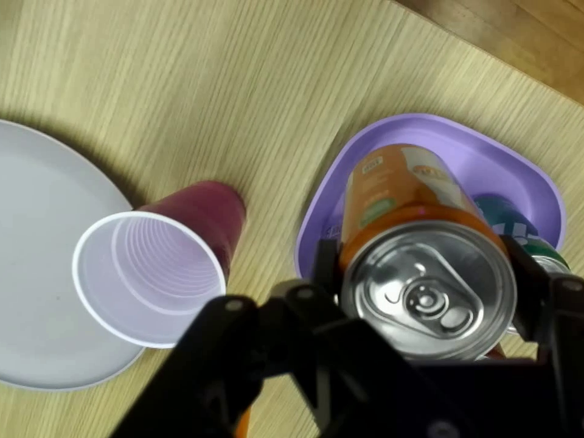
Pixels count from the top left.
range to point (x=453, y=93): 32.0 centimetres
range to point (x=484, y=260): 13.1 centimetres
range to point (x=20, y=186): 40.0 centimetres
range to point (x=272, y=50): 33.1 centimetres
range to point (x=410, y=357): 14.1 centimetres
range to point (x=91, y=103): 36.8 centimetres
